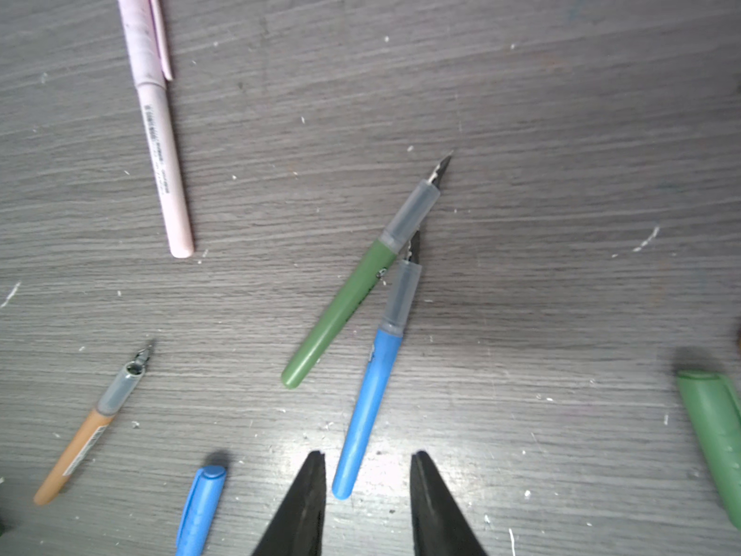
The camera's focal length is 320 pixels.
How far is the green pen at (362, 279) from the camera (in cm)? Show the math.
True size ≈ 12.1 cm
Endpoints: (285, 384), (448, 164)
Size in pixels = √((448 - 285)² + (384 - 164)²) = 274 px
Depth = focal length · true size / size in pixels = 320 · 12.1 / 274 = 14.1 cm
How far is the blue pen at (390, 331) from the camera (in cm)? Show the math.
True size ≈ 12.3 cm
Endpoints: (341, 499), (419, 233)
Size in pixels = √((419 - 341)² + (499 - 233)²) = 277 px
Depth = focal length · true size / size in pixels = 320 · 12.3 / 277 = 14.2 cm
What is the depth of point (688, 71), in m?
0.120
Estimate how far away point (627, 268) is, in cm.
12.7
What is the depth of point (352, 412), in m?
0.156
